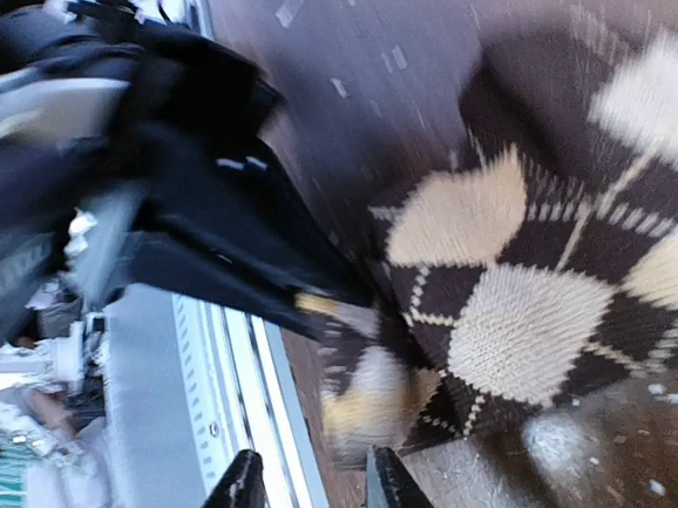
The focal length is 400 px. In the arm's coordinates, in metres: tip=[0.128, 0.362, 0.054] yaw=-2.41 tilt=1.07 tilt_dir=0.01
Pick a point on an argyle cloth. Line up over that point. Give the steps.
Argyle cloth: pixel (526, 266)
Going straight down, the gripper lands at: (366, 453)
Error right in the image ≈ 0.041 m
Error up in the image ≈ 0.049 m
Image right, in the arm's axes = (cos(yaw), sin(yaw)) = (cos(-2.41), sin(-2.41)) = (-0.744, -0.668)
Image up, in the arm's axes = (-sin(yaw), cos(yaw)) = (0.668, -0.744)
Move = error right × image right + error up × image up = 0.041 × (-0.744, -0.668) + 0.049 × (0.668, -0.744) = (0.002, -0.064) m
Goal = tip + move = (0.128, 0.362) + (0.002, -0.064) = (0.130, 0.298) m
Distance to move = √(0.002² + (-0.064)²) = 0.064 m
Lined up already (within 0.02 m)? 0.064 ≥ 0.02, so no
